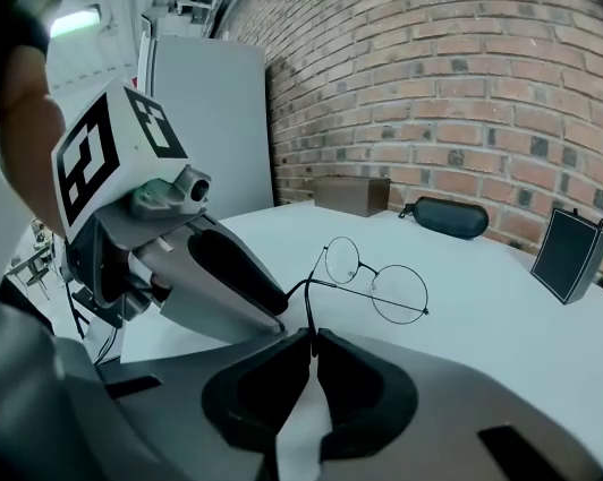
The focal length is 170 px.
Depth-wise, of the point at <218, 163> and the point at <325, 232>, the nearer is the point at <325, 232>.
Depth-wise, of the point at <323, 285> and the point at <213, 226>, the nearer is the point at <213, 226>.
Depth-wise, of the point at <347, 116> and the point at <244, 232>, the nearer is the point at <244, 232>.
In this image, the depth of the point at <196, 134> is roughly 0.56 metres.
